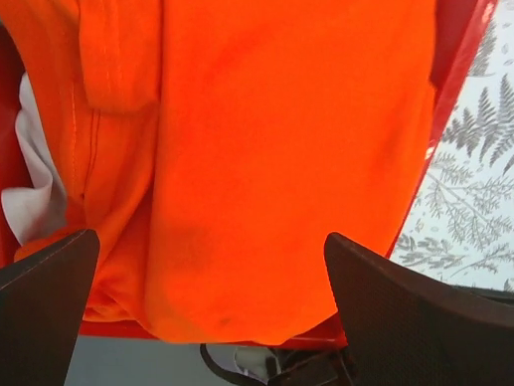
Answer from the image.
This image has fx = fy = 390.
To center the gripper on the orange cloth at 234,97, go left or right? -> right
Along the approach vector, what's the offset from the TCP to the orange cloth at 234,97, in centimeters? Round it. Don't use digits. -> eight centimetres
